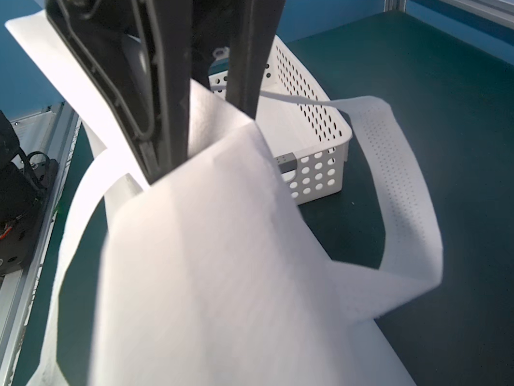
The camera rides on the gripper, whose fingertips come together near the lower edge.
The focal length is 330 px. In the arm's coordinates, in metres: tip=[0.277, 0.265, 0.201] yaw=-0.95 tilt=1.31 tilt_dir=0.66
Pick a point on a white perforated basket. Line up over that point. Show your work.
White perforated basket: at (306, 130)
Going straight down, the gripper lands: below the picture
Gap right in the picture ≈ 0.054 m
Gap up in the picture ≈ 0.362 m
Picture right, in the arm's axes = (cos(yaw), sin(yaw)) = (cos(-0.95), sin(-0.95)) = (0.582, -0.813)
Picture up, in the arm's axes = (-sin(yaw), cos(yaw)) = (0.813, 0.582)
Move = gap right * picture right + gap up * picture up = 0.054 * (0.582, -0.813) + 0.362 * (0.813, 0.582) = (0.326, 0.167) m
Target = tip + move = (0.277, 0.265) + (0.326, 0.167) = (0.603, 0.432) m
Length of the move = sqrt(0.326^2 + 0.167^2) = 0.366 m
Already lined up (within 0.02 m)? 0.366 >= 0.02, so no
